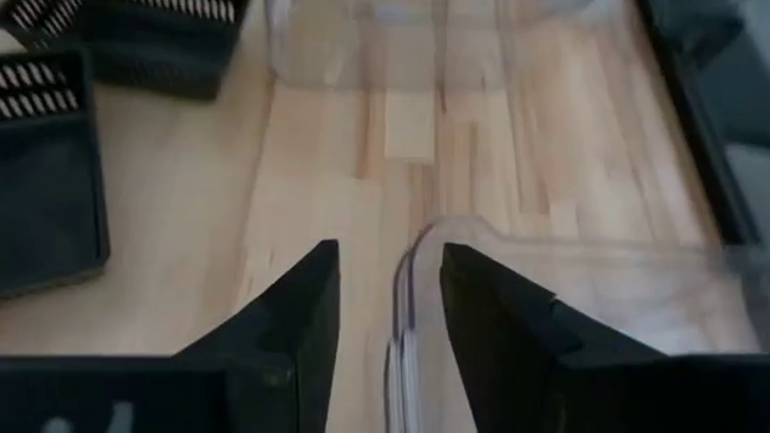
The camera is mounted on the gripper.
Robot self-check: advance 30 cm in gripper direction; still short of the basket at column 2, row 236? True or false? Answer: False
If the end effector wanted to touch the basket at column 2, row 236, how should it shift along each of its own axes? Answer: It's 226 mm to the left, 79 mm down and 156 mm forward.
